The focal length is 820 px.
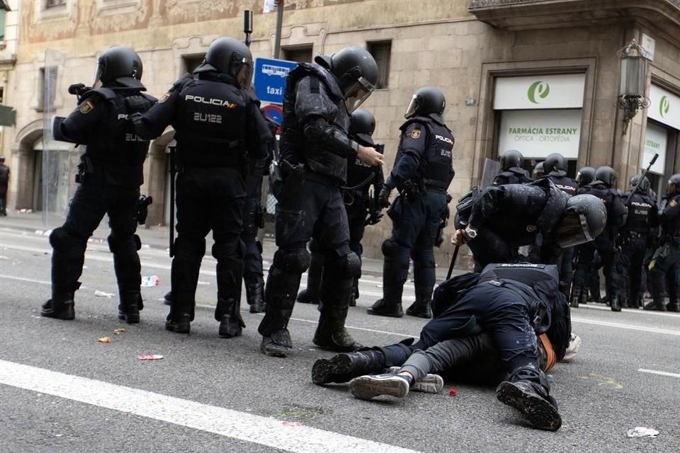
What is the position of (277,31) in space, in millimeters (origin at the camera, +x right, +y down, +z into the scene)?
(-1174, -3654, 15336)

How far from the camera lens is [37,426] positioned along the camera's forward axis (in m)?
3.26

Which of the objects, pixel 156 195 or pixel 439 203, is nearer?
pixel 439 203

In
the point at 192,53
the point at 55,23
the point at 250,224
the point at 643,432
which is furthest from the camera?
the point at 55,23

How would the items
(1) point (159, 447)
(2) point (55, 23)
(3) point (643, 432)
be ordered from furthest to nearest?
1. (2) point (55, 23)
2. (3) point (643, 432)
3. (1) point (159, 447)

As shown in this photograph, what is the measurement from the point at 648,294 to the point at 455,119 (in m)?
5.37

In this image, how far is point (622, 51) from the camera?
15258 mm

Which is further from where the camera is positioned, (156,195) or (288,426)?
(156,195)

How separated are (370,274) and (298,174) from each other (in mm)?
10061

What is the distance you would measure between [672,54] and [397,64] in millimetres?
5763

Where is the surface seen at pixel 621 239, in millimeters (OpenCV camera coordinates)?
(4093, 190, 11906)

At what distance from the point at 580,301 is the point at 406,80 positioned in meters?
7.66

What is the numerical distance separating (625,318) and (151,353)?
6.68m

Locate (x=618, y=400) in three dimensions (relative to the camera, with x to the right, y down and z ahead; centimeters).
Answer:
(154, 96, 454)

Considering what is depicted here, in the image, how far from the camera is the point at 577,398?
14.6 feet

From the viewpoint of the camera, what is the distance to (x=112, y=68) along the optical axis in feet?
19.7

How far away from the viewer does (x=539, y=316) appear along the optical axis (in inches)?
177

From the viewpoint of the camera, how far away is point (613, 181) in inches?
465

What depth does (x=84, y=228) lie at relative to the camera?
5.99 meters

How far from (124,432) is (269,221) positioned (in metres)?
13.8

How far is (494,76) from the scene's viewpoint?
17.0 m

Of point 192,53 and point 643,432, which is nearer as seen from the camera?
point 643,432

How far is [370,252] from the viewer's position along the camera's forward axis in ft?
61.6
